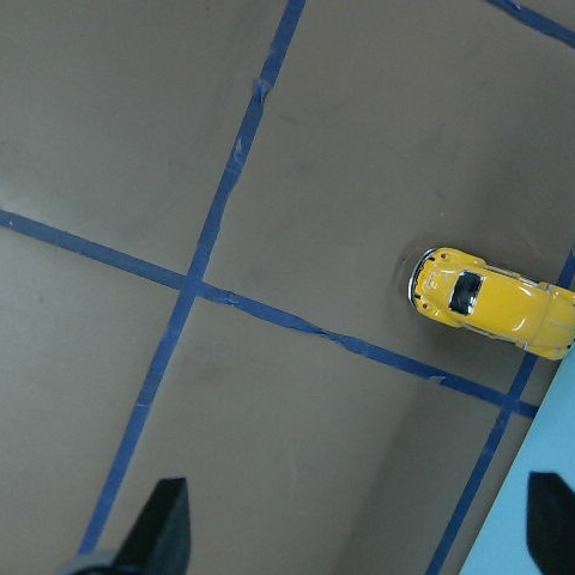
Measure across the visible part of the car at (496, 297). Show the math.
True span ≈ 4.1 cm
Opposite edges: (483, 333), (506, 271)
Span in the image = sqrt((506 - 483)^2 + (333 - 271)^2) = 66 px
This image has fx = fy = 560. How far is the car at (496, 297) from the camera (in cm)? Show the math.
Distance from the camera = focal length * true span / span in the image = 560 * 4.1 / 66 = 34.8 cm
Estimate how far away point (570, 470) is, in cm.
34.3
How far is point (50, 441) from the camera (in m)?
0.360
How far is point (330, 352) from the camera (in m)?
0.375
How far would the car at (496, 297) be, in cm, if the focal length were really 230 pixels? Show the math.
Distance from the camera = focal length * true span / span in the image = 230 * 4.1 / 66 = 14.3 cm
